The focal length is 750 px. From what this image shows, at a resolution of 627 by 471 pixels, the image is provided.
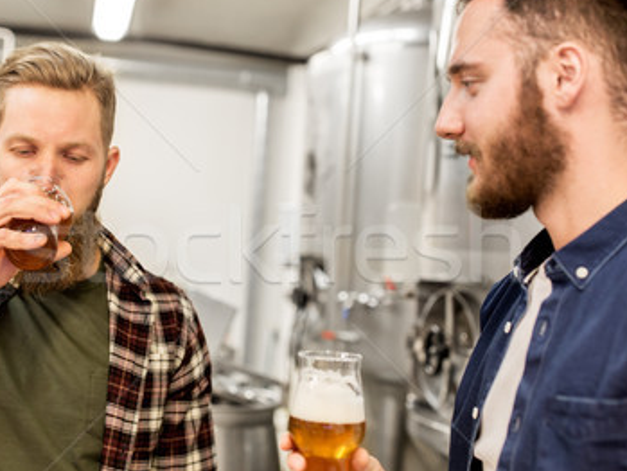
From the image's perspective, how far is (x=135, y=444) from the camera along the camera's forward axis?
1.19 meters

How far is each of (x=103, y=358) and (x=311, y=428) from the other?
38cm

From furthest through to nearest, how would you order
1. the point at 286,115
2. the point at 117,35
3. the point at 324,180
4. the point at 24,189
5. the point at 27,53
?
the point at 286,115 > the point at 324,180 > the point at 117,35 > the point at 27,53 > the point at 24,189

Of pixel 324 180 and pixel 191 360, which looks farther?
pixel 324 180

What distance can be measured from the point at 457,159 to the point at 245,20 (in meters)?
2.84

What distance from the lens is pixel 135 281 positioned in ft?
4.19

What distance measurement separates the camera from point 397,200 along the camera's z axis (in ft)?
11.3

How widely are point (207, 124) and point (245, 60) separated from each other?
7.40 feet

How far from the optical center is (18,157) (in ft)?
3.91

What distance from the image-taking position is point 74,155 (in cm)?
122

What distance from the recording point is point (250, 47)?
212 inches

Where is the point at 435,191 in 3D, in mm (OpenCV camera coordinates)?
(439, -159, 2749)

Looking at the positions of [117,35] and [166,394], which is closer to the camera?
[166,394]

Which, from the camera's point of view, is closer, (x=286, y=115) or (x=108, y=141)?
(x=108, y=141)

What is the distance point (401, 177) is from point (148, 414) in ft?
7.81

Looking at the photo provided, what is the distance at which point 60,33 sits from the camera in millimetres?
2618

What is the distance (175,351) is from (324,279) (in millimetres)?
2737

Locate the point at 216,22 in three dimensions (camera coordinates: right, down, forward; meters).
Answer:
(-0.63, -1.37, 4.82)

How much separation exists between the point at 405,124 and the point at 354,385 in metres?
2.45

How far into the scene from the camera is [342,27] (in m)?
5.26

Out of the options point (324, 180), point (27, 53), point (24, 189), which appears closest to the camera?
point (24, 189)

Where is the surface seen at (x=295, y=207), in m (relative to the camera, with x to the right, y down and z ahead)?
(-0.12, -0.18, 4.85)

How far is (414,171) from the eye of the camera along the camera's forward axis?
3391 millimetres
